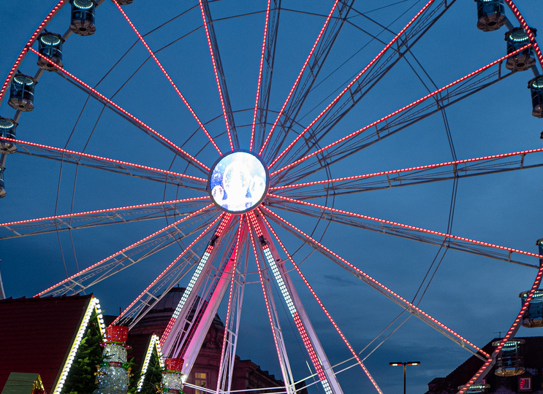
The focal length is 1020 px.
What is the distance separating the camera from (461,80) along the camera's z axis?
77.5ft

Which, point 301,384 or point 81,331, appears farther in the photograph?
point 301,384

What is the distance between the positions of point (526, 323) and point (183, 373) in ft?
26.9

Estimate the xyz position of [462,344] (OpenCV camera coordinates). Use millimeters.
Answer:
(4576, 3535, 24570)

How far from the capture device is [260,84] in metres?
24.6

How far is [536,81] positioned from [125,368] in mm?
11794

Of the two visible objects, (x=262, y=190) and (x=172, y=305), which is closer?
(x=262, y=190)

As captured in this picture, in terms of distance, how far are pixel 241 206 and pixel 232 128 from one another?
1981mm

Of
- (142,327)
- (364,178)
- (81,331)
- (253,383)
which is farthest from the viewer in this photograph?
(253,383)

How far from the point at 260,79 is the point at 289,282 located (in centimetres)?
490

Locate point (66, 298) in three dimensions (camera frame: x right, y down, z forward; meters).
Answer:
(-3.78, 1.88, 18.78)

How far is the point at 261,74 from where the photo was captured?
80.3 feet

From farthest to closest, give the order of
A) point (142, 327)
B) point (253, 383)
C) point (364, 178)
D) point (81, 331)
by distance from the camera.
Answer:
point (253, 383) → point (142, 327) → point (364, 178) → point (81, 331)

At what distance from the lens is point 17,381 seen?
673 inches

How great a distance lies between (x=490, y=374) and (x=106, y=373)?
61.0 metres

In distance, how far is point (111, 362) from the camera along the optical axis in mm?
19033

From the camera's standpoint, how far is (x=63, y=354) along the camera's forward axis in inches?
701

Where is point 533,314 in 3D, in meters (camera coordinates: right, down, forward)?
(6.16, 2.76, 24.09)

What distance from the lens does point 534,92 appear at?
2412 centimetres

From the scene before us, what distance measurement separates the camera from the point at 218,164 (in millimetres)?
24602

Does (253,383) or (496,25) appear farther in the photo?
(253,383)

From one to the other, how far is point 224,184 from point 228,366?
6285 mm

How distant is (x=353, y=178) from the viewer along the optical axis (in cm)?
2378
